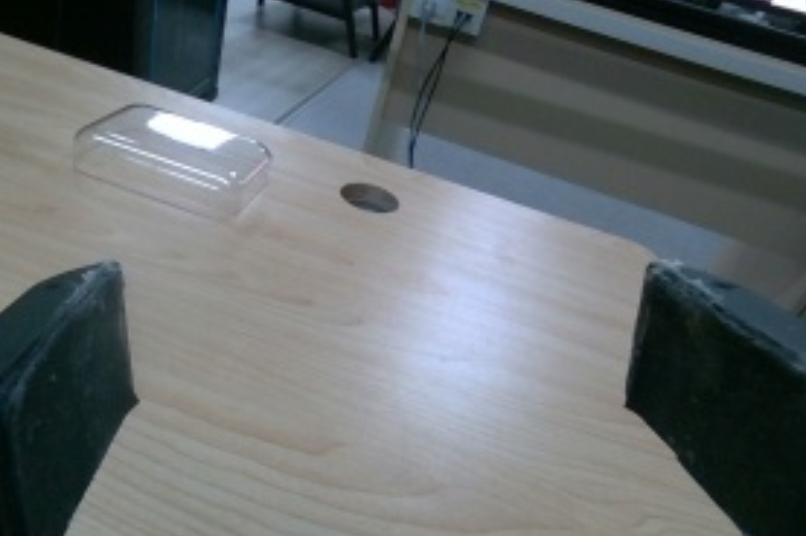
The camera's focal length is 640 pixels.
[request] Tapping the lid on its left edge sends it which way, toward the centre or away from the centre of the image?
[reply] toward the centre
[request] Relative to the lid, is the camera's pointing error a rightward one?
[reply] yes
